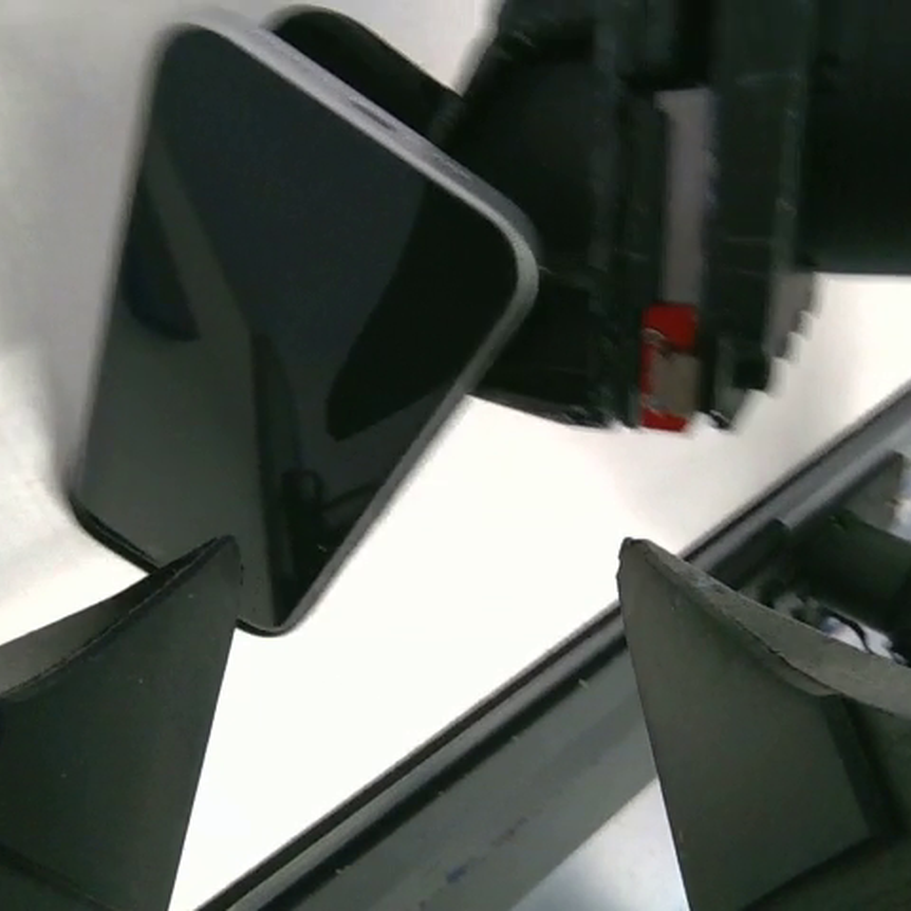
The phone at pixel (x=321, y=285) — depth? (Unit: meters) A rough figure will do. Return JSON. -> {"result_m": 0.15}
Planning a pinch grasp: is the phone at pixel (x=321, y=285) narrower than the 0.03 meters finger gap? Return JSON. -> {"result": false}
